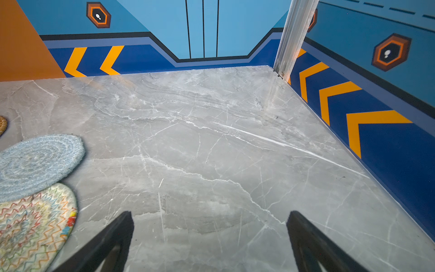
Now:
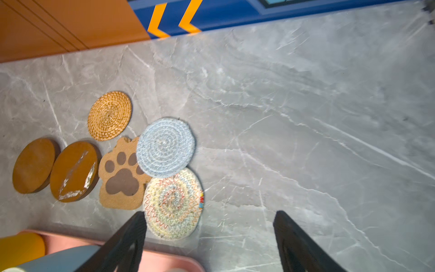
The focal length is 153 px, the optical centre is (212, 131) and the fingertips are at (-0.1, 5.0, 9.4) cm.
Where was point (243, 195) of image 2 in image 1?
[136, 204]
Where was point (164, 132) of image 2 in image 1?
[41, 147]
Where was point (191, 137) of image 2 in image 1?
[81, 148]
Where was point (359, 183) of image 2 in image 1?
[256, 165]
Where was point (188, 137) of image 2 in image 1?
[75, 149]
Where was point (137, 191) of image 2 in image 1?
out of view
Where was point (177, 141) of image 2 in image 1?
[57, 154]
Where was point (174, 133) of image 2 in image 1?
[57, 147]
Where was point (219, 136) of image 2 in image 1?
[119, 145]
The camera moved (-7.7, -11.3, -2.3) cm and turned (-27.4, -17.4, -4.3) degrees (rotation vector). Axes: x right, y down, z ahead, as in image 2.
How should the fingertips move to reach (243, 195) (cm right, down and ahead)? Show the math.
Match in image 1: (136, 204)
Lens distortion: small
Without the rotation = (136, 204) rotated by (27.4, 17.4, 4.3) degrees = (191, 120)
Parallax in y = 120 − 195 = -75 px
Pixels from centre = 120 − 131 = -11 px
Depth = (focal length × move down − pixels from centre × move ahead) / parallax = (153 × (-11.3) − (-11) × (-2.3)) / (-75) = (-1728.9 − 25.3) / (-75) = -1754.2 / (-75) = 23.4 cm
Right of the camera ≈ 4.7 cm
Down from the camera ≈ 9.3 cm
From the fingertips = (right, down, depth) − fingertips = (4.7, 9.3, 23.4) − (-0.1, 5.0, 9.4) = (4.8, 4.3, 14.0) cm
Between the fingers? no
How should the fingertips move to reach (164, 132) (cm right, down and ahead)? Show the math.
Match in image 1: (41, 147)
Lens distortion: small
Without the rotation = (41, 147) rotated by (27.4, 17.4, 4.3) degrees = (115, 66)
Parallax in y = 66 − 132 = -66 px
Pixels from centre = 66 − 131 = -65 px
Depth = (focal length × move down − pixels from centre × move ahead) / parallax = (153 × (-11.3) − (-65) × (-2.3)) / (-66) = (-1728.9 − 149.5) / (-66) = -1878.4 / (-66) = 28.5 cm
Right of the camera = (x − centre x) × depth / focal length = (164 − 212) × 28.5 / 153 = -8.9 cm
Down from the camera = (y − centre y) × depth / focal length = (132 − 131) × 28.5 / 153 = 0.2 cm
From the fingertips = (right, down, depth) − fingertips = (-8.9, 0.2, 28.5) − (-0.1, 5.0, 9.4) = (-8.8, -4.8, 19.1) cm
Between the fingers? no
